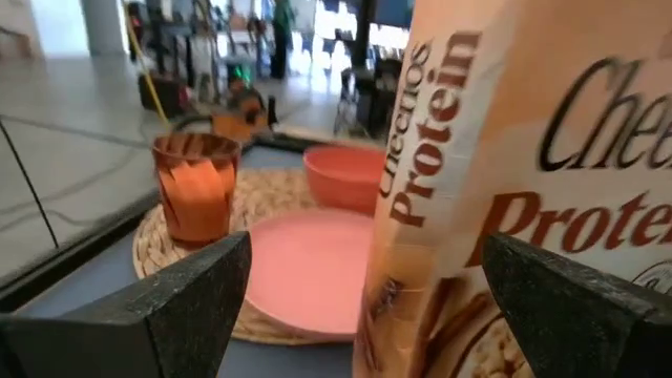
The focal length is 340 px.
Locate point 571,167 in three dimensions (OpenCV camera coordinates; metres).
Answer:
(0.090, -0.010, 0.129)

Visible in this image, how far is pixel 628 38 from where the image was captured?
0.344 feet

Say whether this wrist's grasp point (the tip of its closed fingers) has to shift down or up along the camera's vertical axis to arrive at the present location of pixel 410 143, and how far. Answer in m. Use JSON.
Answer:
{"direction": "up", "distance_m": 0.036}

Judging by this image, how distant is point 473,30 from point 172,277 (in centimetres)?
10.2

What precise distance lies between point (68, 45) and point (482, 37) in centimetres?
608.6

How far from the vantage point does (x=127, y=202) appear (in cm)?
205.0

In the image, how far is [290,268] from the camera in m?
0.365

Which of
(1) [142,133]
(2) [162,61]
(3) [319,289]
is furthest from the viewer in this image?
(2) [162,61]

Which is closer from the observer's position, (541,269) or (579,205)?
(541,269)

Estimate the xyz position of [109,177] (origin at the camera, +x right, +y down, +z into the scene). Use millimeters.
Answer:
(-1566, -98, 2301)

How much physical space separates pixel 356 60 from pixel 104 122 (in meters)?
3.297

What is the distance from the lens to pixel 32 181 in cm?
214.9

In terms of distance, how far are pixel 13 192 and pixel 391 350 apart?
2.723 m

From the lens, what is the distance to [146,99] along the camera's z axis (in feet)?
12.298

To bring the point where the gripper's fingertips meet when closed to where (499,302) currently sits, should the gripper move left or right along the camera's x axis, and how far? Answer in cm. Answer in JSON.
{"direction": "right", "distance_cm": 3.6}

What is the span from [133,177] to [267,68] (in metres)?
2.946

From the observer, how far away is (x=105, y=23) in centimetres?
468.5

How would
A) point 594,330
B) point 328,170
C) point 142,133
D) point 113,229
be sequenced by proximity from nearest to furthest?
point 594,330, point 113,229, point 328,170, point 142,133

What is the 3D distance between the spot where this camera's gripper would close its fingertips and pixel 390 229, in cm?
2.3

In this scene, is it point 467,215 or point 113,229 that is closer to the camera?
point 467,215

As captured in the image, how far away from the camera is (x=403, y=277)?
0.438 ft

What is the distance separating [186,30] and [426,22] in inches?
177.91

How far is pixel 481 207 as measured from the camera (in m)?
0.125

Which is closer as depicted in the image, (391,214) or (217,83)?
(391,214)

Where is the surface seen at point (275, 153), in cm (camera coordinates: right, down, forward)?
(-13.2, -8.0, 70.9)

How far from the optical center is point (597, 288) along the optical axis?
68 mm

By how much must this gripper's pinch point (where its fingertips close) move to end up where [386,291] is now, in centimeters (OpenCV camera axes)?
(0.9, 2.1, 2.8)
